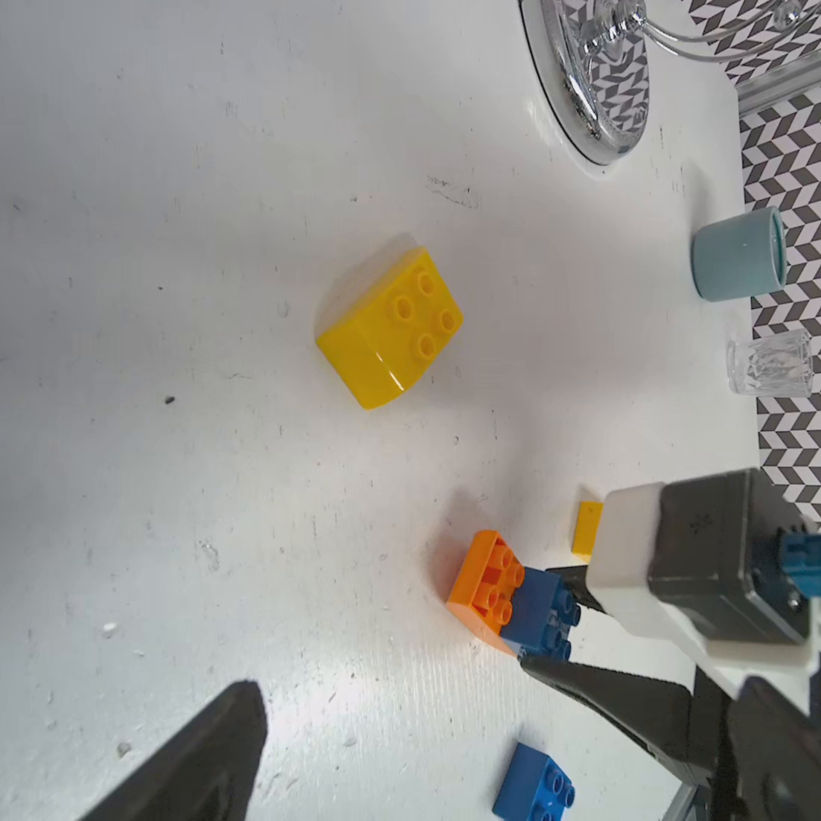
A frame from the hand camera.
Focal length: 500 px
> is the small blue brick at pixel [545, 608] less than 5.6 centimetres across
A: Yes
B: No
A
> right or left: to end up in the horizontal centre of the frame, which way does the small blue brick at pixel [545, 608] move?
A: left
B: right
A
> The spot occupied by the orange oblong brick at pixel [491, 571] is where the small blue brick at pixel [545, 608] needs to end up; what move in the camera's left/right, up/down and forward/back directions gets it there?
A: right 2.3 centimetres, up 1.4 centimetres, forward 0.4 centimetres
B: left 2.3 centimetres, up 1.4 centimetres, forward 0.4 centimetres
B
